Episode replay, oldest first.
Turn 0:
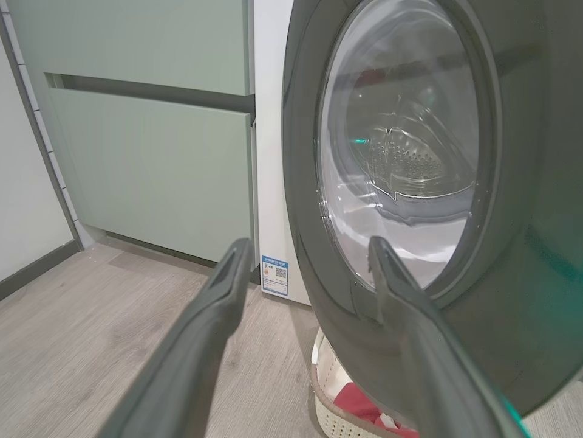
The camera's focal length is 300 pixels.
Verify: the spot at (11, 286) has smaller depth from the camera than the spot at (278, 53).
no

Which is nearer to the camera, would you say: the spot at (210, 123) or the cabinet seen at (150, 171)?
the spot at (210, 123)

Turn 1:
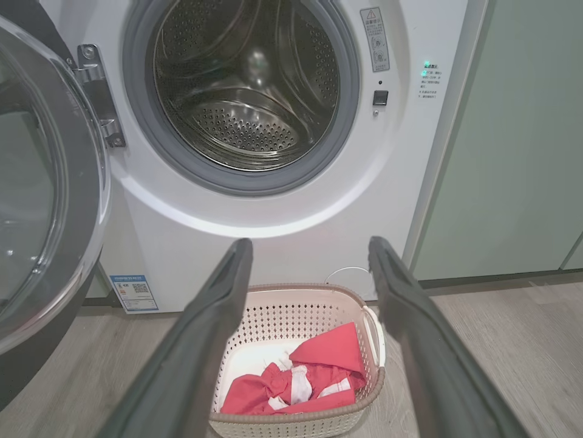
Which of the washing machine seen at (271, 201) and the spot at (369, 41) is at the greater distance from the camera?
the washing machine seen at (271, 201)

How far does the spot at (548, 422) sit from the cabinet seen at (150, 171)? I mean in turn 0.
0.983 meters

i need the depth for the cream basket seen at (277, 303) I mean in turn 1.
0.609 meters

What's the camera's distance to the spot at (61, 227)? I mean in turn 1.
0.328 meters

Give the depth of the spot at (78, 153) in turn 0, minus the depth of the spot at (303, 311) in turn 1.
0.158 meters

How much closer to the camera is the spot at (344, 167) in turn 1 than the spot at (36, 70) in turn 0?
0.159 meters

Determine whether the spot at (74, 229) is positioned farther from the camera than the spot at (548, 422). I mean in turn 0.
yes

